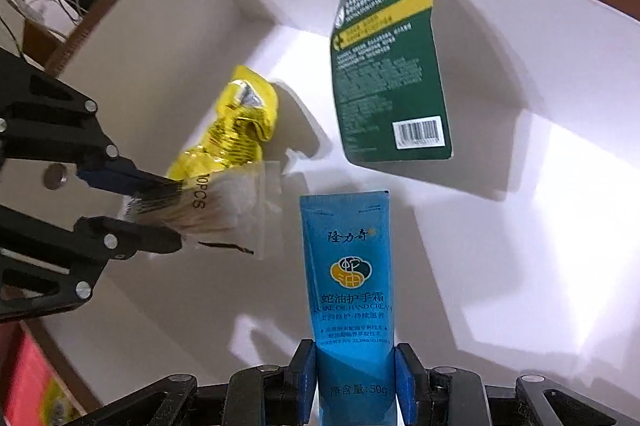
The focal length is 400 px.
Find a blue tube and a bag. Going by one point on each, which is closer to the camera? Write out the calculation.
Blue tube: pixel (352, 293), depth ≈ 14.8 cm
Bag: pixel (229, 207), depth ≈ 18.6 cm
Comparison: 14.8 < 18.6
Answer: blue tube
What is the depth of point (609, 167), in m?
0.201
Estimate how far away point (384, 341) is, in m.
0.138
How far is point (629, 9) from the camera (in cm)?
11.1
